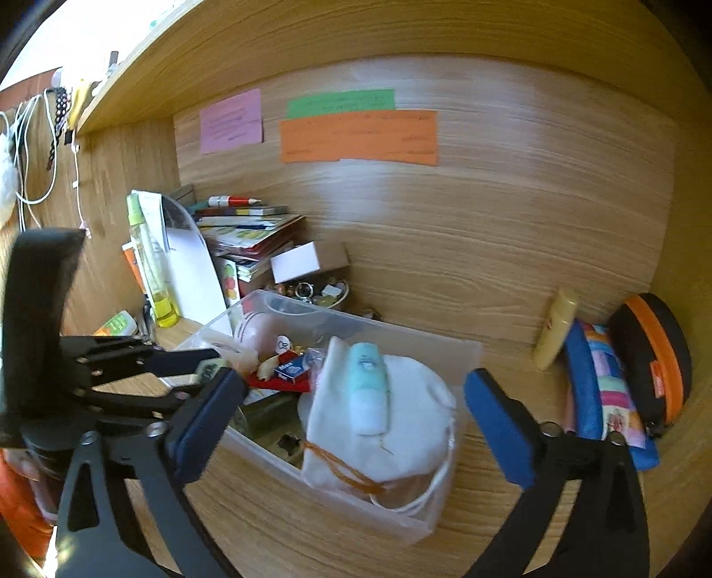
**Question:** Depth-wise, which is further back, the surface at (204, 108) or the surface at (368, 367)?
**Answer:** surface at (204, 108)

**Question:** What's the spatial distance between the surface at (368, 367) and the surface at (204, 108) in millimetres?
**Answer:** 476

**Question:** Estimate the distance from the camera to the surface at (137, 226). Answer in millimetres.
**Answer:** 298

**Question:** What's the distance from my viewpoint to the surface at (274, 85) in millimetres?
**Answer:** 282

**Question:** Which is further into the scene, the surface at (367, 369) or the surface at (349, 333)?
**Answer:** surface at (349, 333)

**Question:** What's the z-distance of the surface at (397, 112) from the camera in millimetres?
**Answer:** 254

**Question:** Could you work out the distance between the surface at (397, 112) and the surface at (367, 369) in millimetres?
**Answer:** 268

